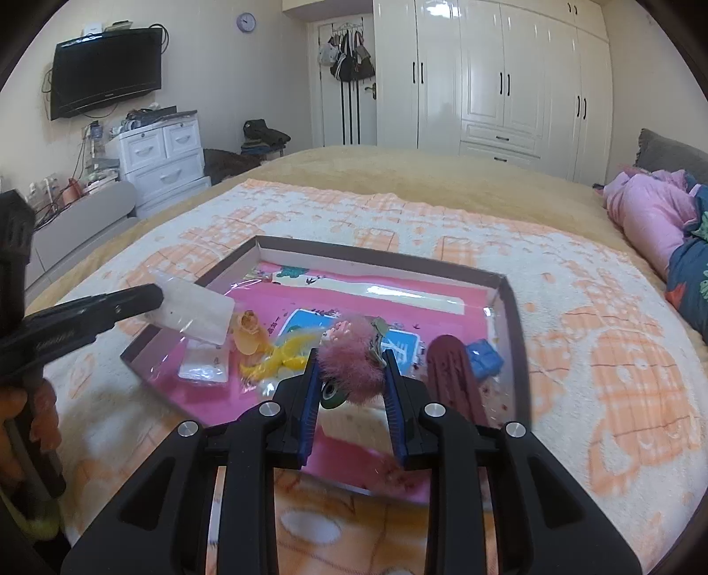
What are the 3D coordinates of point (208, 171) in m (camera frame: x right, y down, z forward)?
(-0.899, -0.752, 1.425)

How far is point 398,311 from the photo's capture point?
266 millimetres

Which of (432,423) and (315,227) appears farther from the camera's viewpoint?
(315,227)

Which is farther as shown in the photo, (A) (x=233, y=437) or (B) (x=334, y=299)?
(B) (x=334, y=299)

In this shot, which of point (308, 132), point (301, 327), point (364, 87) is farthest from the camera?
point (308, 132)

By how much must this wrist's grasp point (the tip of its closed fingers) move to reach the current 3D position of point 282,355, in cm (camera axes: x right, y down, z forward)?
(-5.5, 1.4, 7.5)

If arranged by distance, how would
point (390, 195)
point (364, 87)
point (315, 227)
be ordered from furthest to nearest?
1. point (364, 87)
2. point (390, 195)
3. point (315, 227)

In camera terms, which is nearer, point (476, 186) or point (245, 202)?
point (245, 202)

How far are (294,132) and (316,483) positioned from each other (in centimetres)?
327.4

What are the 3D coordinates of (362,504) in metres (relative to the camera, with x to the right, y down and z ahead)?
(0.007, 0.129, 0.126)

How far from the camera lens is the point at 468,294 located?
0.895 feet

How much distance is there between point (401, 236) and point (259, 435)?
1.202ft

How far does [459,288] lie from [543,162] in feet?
8.448

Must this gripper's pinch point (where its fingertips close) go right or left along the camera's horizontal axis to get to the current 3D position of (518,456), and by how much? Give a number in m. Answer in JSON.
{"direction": "right", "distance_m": 0.044}

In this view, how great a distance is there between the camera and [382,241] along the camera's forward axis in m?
0.390

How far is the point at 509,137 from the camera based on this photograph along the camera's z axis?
187.0 cm

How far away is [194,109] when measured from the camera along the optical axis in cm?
143.3

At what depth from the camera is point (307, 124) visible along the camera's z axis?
289.2 cm

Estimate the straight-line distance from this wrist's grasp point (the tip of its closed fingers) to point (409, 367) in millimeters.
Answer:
95

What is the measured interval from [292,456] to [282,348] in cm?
15.2

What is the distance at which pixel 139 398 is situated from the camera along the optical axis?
0.171 meters

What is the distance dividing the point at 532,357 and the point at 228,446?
24.8cm

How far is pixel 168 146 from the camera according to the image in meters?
1.099

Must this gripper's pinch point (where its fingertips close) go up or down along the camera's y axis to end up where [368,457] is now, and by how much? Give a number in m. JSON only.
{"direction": "down", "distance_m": 0.069}

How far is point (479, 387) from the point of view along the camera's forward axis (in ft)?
0.534

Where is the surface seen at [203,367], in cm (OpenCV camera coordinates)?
(-12.1, 6.3, 19.3)

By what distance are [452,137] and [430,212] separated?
7.272 feet
